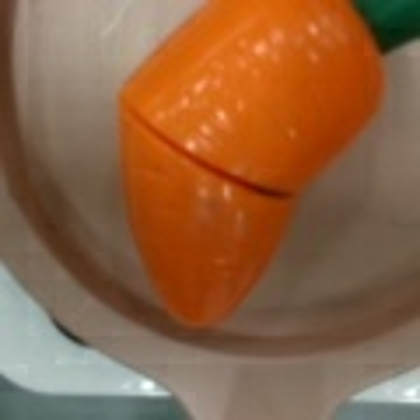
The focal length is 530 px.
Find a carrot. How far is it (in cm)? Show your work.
Pixel: (225, 127)
Endpoints: (138, 73), (302, 187)
Span in the image = sqrt((302 - 138)^2 + (187 - 73)^2) = 200 px
True span: about 3.2 cm
Distance = focal length * true span / span in the image = 530 * 3.2 / 200 = 8.5 cm
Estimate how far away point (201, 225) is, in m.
0.086
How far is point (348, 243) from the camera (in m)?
0.120
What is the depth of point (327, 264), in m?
0.122
